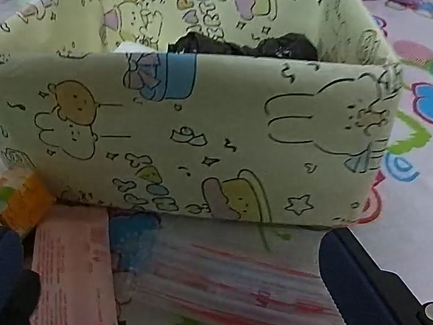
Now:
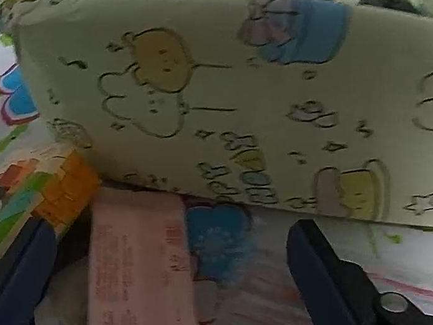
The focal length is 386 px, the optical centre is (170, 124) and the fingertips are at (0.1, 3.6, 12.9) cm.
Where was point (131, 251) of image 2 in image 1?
[63, 248]
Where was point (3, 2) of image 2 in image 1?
out of view
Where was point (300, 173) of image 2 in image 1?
[189, 183]
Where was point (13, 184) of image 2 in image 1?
out of view
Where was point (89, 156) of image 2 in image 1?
[40, 177]
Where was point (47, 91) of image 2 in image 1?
out of view
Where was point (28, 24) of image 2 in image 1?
out of view
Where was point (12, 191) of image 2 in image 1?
out of view
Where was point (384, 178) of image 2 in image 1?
[258, 184]
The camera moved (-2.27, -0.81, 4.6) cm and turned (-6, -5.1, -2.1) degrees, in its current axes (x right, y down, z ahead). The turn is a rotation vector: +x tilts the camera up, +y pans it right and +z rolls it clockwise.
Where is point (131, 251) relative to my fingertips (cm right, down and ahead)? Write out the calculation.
Match in image 1: (63, 248)
Lens distortion: too large to triangulate
Depth ≈ 14.0 cm
Right of the camera ≈ -1.5 cm
Down from the camera ≈ 4.8 cm
From the fingertips = (right, down, depth) − fingertips = (-1.5, 4.8, 14.0) − (0.1, 3.6, 12.9) = (-1.6, 1.2, 1.1) cm
Is that point where the fingertips would close? maybe
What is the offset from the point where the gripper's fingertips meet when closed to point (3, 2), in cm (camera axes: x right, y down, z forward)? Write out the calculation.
Match in image 1: out of view, so can't triangulate
Depth ≈ 11.6 cm
Right of the camera ≈ -5.6 cm
Down from the camera ≈ -4.1 cm
From the fingertips = (right, down, depth) − fingertips = (-5.6, -4.1, 11.6) − (0.1, 3.6, 12.9) = (-5.7, -7.7, -1.3) cm
Is that point where the fingertips would close? no
